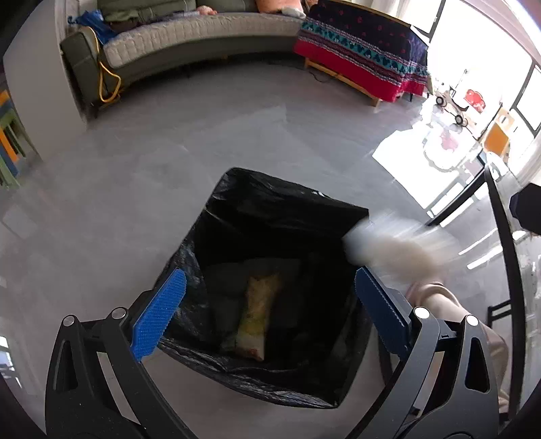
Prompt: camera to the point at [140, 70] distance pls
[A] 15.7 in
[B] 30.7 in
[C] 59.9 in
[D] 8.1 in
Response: B

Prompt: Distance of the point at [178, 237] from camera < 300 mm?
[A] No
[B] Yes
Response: A

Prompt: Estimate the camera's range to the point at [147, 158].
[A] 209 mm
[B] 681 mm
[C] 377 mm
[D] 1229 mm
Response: B

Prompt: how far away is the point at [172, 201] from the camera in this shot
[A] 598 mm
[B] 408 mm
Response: A

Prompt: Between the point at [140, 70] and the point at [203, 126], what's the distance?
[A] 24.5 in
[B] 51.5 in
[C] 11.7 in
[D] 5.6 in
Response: A

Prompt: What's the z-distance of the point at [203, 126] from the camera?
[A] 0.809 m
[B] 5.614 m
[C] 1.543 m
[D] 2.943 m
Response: A

